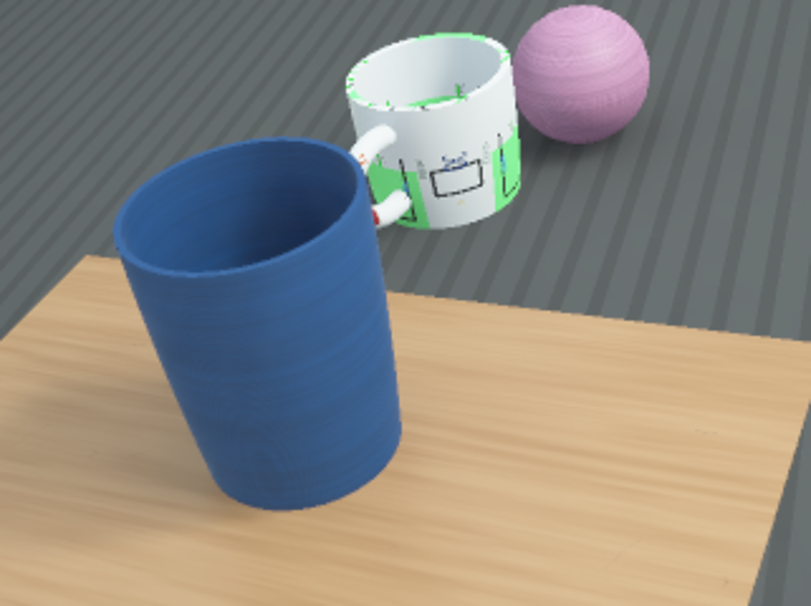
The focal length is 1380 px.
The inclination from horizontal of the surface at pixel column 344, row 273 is 88°.
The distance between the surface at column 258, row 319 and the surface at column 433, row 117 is 0.18 m.
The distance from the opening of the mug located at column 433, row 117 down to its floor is 0.05 m.
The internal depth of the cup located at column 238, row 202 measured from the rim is 0.10 m.
